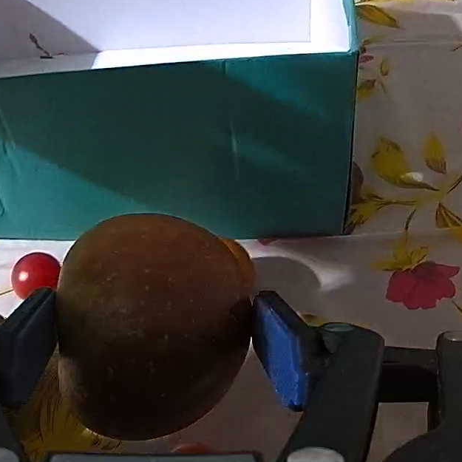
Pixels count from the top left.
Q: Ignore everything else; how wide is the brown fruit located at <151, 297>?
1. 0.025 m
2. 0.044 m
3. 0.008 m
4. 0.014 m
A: 2. 0.044 m
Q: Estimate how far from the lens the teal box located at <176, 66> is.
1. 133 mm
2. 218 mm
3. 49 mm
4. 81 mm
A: 2. 218 mm
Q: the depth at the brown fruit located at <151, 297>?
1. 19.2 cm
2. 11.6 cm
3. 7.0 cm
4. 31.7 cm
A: 2. 11.6 cm
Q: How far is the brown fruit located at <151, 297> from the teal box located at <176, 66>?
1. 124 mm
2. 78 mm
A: 1. 124 mm
